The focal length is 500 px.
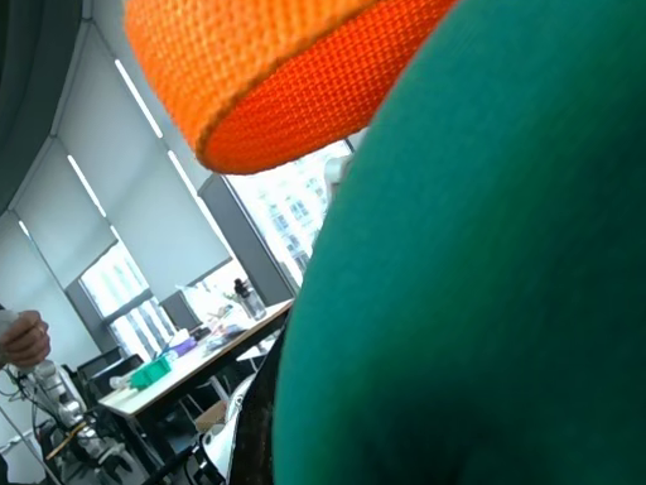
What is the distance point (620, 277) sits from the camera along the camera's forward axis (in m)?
0.055

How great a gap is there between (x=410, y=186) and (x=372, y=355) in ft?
0.068

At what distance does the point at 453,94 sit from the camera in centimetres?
5.4

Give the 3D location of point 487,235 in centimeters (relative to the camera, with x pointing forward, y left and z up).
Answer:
(5.3, -1.8, 0.1)

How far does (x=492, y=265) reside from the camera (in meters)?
0.053

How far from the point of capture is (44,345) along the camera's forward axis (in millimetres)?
857

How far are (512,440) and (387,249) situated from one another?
2.7 cm

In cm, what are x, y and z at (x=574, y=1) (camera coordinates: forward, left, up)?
(5.0, -2.6, 2.4)

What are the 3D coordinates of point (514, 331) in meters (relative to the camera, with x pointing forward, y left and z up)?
(0.055, -0.021, -0.010)

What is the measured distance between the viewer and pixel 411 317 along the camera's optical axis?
5.8cm

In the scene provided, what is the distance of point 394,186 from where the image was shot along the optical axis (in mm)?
56

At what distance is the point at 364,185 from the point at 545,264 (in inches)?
0.83

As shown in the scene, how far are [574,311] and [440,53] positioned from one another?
32 mm

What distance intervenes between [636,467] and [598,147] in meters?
0.036

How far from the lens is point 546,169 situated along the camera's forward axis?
50mm

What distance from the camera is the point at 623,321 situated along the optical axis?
0.183 feet

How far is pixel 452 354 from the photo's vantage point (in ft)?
0.189
